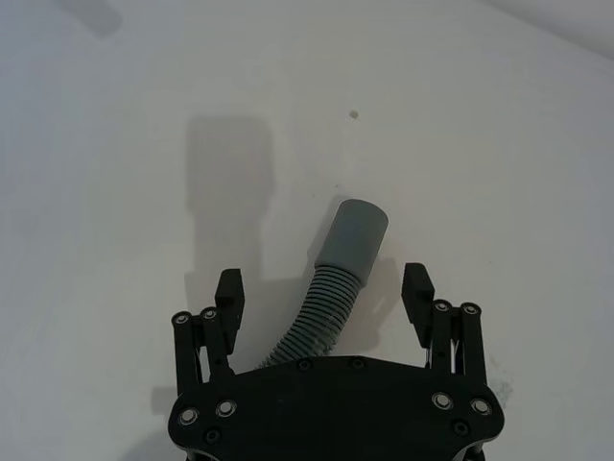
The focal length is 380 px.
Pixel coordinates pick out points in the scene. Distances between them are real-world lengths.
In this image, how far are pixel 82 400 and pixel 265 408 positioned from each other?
137mm

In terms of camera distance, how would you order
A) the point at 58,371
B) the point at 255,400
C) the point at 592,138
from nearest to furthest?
the point at 255,400 < the point at 58,371 < the point at 592,138

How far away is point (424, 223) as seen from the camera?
0.766 feet

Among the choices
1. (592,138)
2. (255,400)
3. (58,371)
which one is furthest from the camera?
(592,138)

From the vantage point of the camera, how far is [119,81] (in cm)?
23.6

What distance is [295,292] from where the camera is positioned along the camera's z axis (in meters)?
0.213

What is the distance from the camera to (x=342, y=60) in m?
0.259

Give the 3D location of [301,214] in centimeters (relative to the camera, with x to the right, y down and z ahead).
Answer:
(-0.4, -0.9, 22.5)

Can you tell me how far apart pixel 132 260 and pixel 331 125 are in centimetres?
14.5

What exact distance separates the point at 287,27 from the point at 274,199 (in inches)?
5.05

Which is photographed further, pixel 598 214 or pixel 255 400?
pixel 598 214

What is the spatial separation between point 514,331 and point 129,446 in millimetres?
218

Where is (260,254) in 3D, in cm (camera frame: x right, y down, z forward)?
(-2.8, 1.4, 21.6)

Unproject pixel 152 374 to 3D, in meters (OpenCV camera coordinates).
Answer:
(-0.080, 0.074, 0.192)

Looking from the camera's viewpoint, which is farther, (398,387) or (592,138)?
(592,138)

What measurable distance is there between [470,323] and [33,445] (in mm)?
209

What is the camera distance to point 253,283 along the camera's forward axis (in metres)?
0.211

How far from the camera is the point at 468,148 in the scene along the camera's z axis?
9.90 inches

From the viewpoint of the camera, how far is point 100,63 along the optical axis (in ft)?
0.779

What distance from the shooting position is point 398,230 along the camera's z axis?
0.756 feet

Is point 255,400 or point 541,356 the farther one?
point 541,356

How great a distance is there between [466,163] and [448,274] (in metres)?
0.076

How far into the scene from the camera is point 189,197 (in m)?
0.220
